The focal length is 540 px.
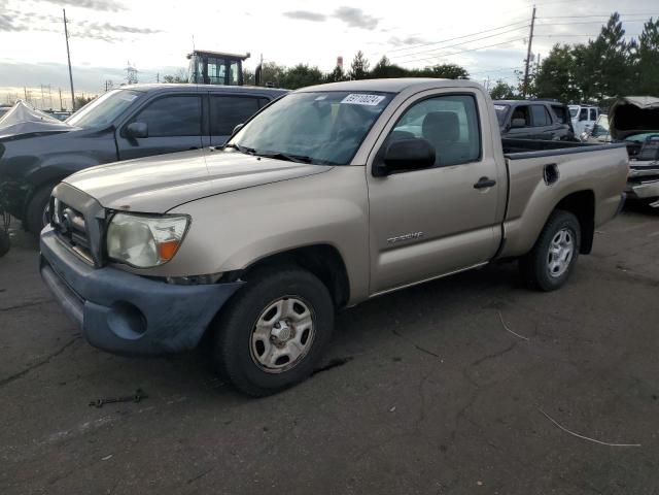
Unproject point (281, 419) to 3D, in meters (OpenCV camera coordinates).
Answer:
(-0.26, 0.92, 2.91)

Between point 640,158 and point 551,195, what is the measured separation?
19.3ft

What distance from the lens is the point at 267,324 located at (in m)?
2.99

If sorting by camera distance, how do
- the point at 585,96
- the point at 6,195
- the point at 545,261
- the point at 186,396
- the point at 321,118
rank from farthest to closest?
1. the point at 585,96
2. the point at 6,195
3. the point at 545,261
4. the point at 321,118
5. the point at 186,396

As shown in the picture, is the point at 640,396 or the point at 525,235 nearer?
the point at 640,396

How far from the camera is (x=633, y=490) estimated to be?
2424 mm

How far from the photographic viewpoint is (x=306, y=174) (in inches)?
123

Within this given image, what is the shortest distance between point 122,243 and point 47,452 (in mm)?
1050

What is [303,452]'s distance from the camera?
2.63 meters

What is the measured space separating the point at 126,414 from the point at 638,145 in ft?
32.8

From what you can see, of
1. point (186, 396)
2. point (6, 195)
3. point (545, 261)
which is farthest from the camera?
point (6, 195)

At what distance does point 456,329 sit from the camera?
4.11 meters

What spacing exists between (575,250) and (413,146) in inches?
103

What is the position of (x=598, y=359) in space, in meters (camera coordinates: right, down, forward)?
(1.82, 0.76, 3.67)

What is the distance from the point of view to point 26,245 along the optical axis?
6273 millimetres

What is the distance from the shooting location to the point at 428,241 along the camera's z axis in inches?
146

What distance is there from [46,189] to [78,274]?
12.2 feet

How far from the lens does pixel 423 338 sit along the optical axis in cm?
393

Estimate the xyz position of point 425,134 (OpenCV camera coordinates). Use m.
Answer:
(0.69, -0.81, 3.88)

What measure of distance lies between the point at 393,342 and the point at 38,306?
2.84 meters

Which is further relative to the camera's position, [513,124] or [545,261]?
[513,124]

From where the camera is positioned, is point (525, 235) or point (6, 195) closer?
point (525, 235)

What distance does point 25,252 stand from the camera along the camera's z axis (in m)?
6.01
